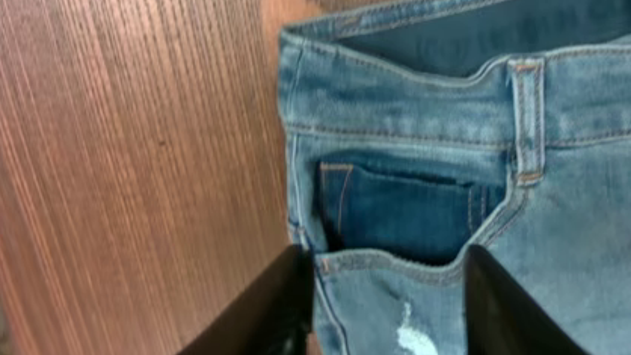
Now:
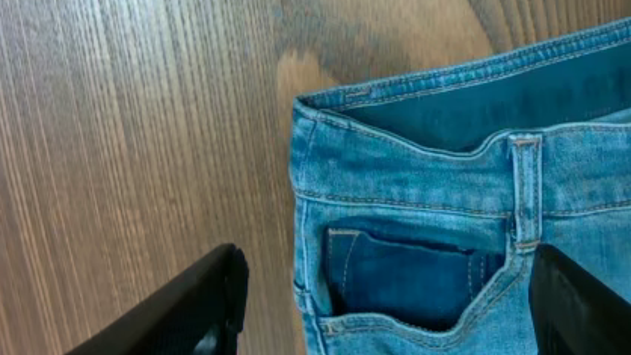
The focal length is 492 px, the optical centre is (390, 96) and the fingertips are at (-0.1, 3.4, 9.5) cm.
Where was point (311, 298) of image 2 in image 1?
[306, 235]
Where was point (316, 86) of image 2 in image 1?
[303, 16]
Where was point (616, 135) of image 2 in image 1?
[624, 58]
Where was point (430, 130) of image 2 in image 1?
[425, 58]
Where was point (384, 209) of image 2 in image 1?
[377, 141]
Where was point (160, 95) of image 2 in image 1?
[142, 33]
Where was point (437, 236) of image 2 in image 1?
[433, 169]
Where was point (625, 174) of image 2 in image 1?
out of view
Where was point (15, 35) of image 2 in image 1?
out of view
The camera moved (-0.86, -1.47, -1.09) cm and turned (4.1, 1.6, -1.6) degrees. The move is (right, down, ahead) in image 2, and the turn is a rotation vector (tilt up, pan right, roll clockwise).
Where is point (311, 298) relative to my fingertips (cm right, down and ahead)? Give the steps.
Same point in image 1: (306, 235)
Lens distortion: small
Corrected for the turn = (306, 235) rotated by (-4.1, -1.6, 1.6) degrees = (285, 272)
Shift in x = 285 - 311 = -26 px
Pixels from centre = 285 - 390 = -105 px
Depth = (focal length * move right - pixels from centre * move ahead) / shift = (492 * (-0.86) - (-105) * (-1.09)) / (-26) = (-423.12 - 114.45) / (-26) = -537.57 / (-26) = 20.7 cm
Right of the camera = (x - centre x) * depth / focal length = (311 - 390) * 20.7 / 492 = -3.3 cm
Down from the camera = (y - centre y) * depth / focal length = (298 - 96) * 20.7 / 492 = 8.5 cm
From the fingertips = (right, down, depth) - fingertips = (-3.3, 8.5, 20.7) - (-0.1, 3.4, 9.5) = (-3.2, 5.1, 11.2) cm
Between the fingers? no
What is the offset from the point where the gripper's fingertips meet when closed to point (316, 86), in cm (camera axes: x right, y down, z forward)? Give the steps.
Same point in image 1: (303, 16)
Lens distortion: small
Corrected for the turn = (303, 16) rotated by (-4.1, -1.6, 1.6) degrees = (291, 49)
Shift in y = 49 - 86 = -37 px
Pixels from centre = 49 - 96 = -47 px
Depth = (focal length * move down - pixels from centre * move ahead) / shift = (492 * (-1.47) - (-47) * (-1.09)) / (-37) = (-723.24 - 51.23) / (-37) = -774.47 / (-37) = 20.9 cm
Right of the camera = (x - centre x) * depth / focal length = (316 - 390) * 20.9 / 492 = -3.1 cm
Down from the camera = (y - centre y) * depth / focal length = (86 - 96) * 20.9 / 492 = -0.4 cm
From the fingertips = (right, down, depth) - fingertips = (-3.1, -0.4, 20.9) - (-0.1, 3.4, 9.5) = (-3.0, -3.8, 11.4) cm
Between the fingers? no
